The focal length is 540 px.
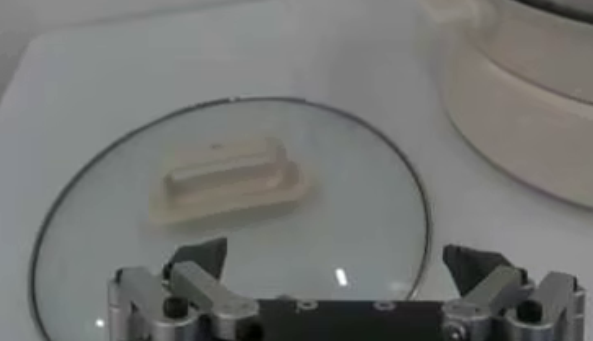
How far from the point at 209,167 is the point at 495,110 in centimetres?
20.9

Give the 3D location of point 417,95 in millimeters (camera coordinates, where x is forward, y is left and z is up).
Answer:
(500, -114, 71)

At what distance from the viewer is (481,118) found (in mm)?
406

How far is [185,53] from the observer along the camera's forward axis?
1.900 ft

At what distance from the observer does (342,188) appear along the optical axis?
41.4 centimetres

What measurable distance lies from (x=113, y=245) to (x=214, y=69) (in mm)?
231

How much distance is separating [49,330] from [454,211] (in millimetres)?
284

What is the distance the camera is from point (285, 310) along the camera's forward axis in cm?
16.2

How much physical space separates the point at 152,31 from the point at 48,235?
0.985 ft

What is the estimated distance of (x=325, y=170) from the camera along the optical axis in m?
0.430

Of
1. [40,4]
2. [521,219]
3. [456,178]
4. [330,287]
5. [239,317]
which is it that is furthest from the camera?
[40,4]

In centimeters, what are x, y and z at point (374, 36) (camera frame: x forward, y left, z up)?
(58.2, -8.7, 14.8)

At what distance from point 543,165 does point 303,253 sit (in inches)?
7.16

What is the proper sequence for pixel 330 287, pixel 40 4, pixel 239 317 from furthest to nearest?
pixel 40 4, pixel 330 287, pixel 239 317

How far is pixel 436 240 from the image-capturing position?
37.9 cm

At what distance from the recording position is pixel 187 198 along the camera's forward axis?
1.209 feet

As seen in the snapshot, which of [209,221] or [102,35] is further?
[102,35]

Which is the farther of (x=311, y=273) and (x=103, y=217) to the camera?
(x=103, y=217)

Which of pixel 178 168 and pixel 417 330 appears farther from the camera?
pixel 178 168

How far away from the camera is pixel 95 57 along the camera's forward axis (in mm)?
583

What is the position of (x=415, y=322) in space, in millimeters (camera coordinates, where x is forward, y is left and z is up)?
(156, -34, -43)

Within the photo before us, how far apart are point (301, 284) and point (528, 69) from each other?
20.6 centimetres

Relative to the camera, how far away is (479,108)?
40.4cm
